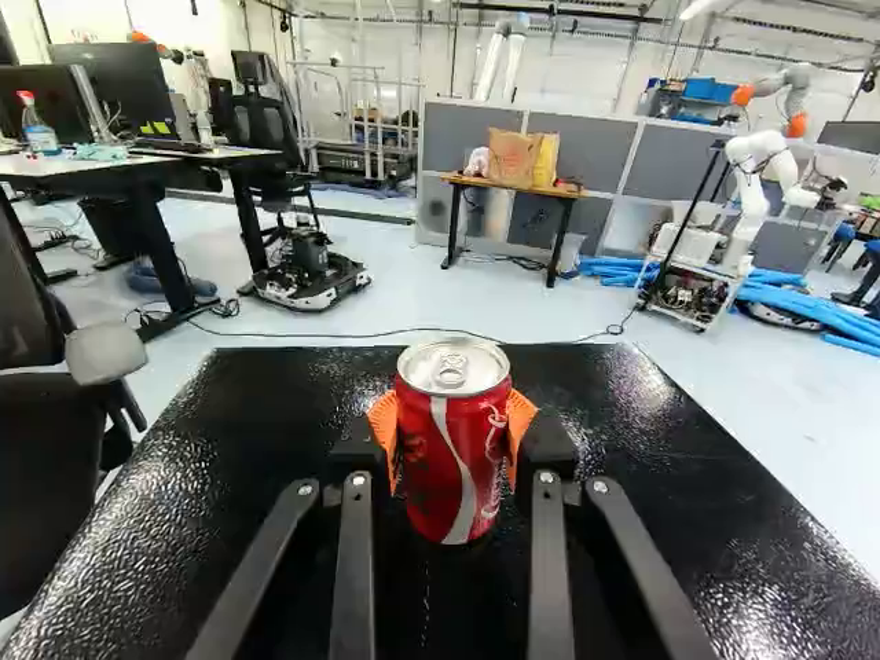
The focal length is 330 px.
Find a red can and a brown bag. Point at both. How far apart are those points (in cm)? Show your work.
Red can: pixel (454, 381), depth ≈ 15.6 cm
Brown bag: pixel (512, 150), depth ≈ 203.0 cm
Offset across the image ≈ 127.8 cm
Depth offset = 203.0 − 15.6 = 187.4 cm
Distance = √(offset across the image² + depth offset²) = √(127.8² + 187.4²) = 226.8 cm
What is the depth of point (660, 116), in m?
2.306
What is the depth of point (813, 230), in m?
2.574
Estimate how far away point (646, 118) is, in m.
2.320
